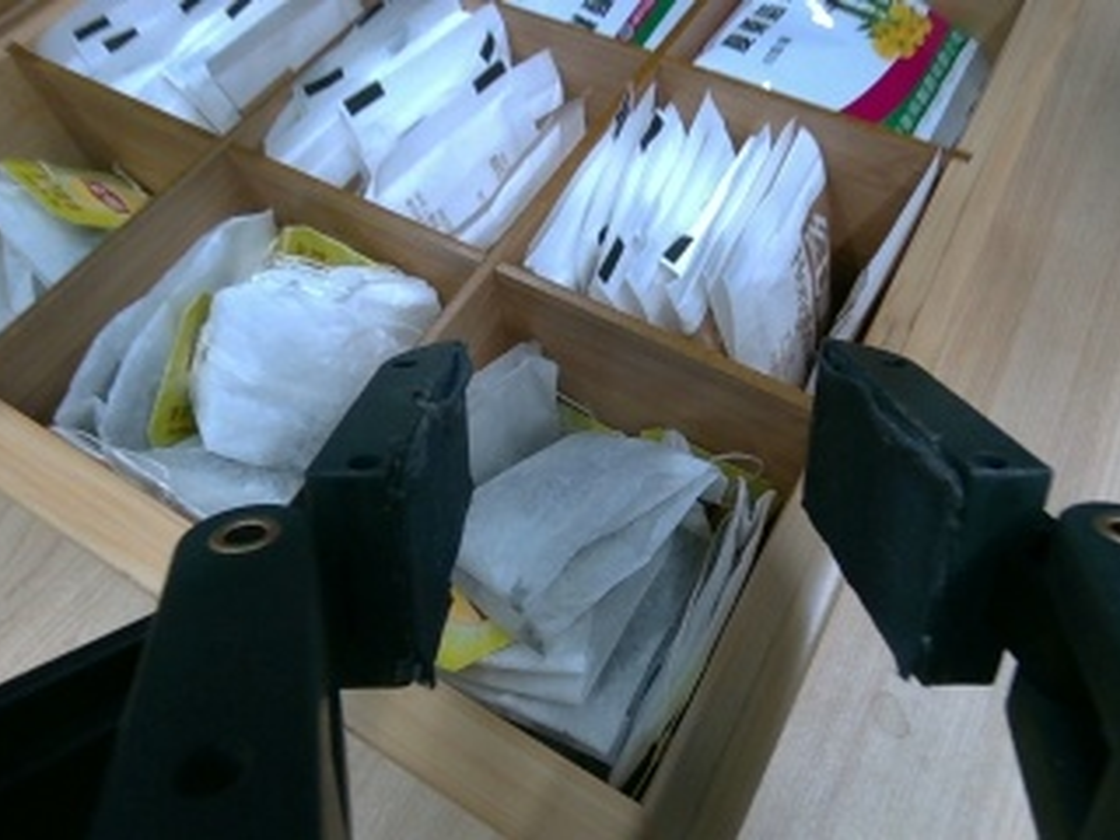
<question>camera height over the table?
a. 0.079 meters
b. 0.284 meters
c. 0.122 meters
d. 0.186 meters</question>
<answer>d</answer>
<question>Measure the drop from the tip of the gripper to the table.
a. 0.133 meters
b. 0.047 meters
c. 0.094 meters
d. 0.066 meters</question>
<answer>c</answer>
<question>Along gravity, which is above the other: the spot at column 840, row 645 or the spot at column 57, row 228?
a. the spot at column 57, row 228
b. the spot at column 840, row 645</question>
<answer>a</answer>
